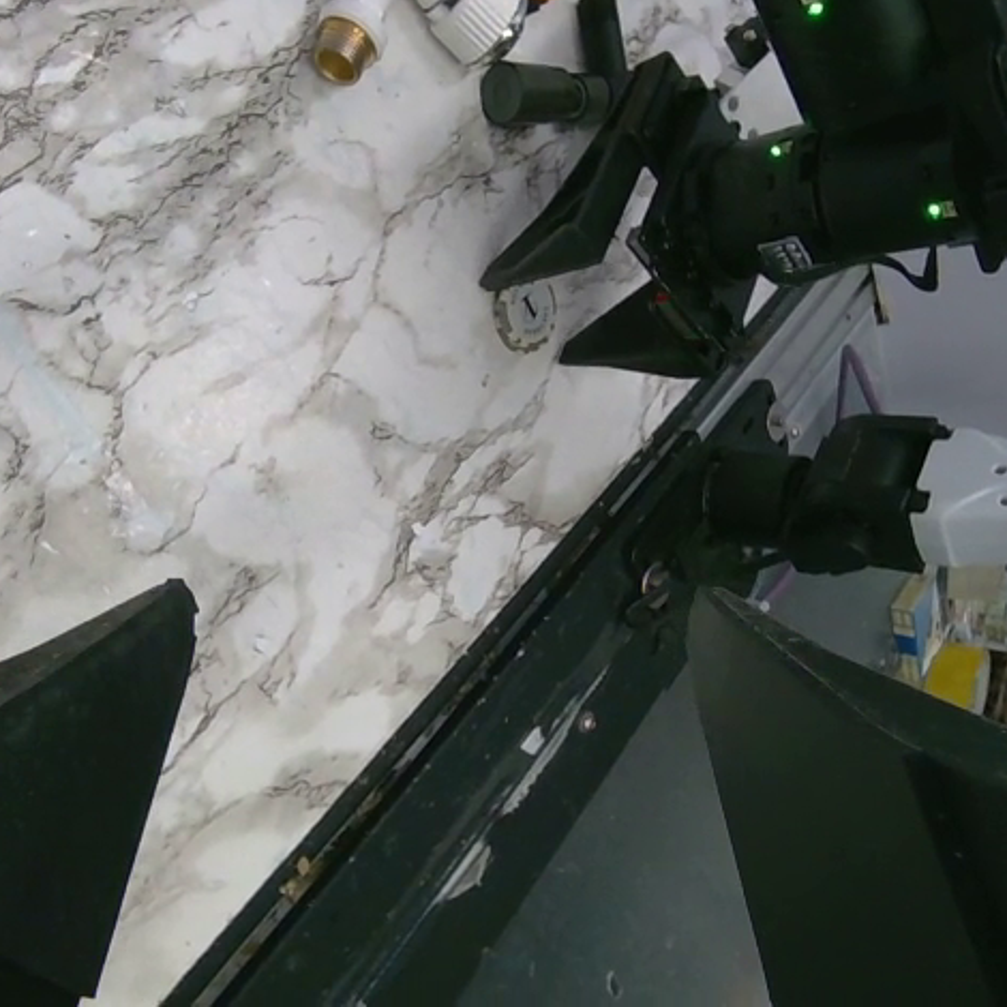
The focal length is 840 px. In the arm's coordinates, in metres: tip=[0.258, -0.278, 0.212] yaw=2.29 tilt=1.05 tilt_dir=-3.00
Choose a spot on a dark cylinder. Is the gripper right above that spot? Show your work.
Dark cylinder: pixel (519, 95)
Spot straight below the gripper: (64, 532)
Error right in the image ≈ 0.193 m
Error up in the image ≈ 0.192 m
Image right, in the arm's axes = (cos(yaw), sin(yaw)) = (cos(2.29), sin(2.29)) = (-0.659, 0.752)
Image up, in the arm's axes = (-sin(yaw), cos(yaw)) = (-0.752, -0.659)
Move = error right · image right + error up · image up = 0.193 · (-0.659, 0.752) + 0.192 · (-0.752, -0.659) = (-0.272, 0.019) m
Goal = tip + move = (0.258, -0.278) + (-0.272, 0.019) = (-0.014, -0.259) m
Distance to move = √((-0.272)² + 0.019²) = 0.273 m
Lined up (within 0.02 m)? 0.273 ≥ 0.02, so no
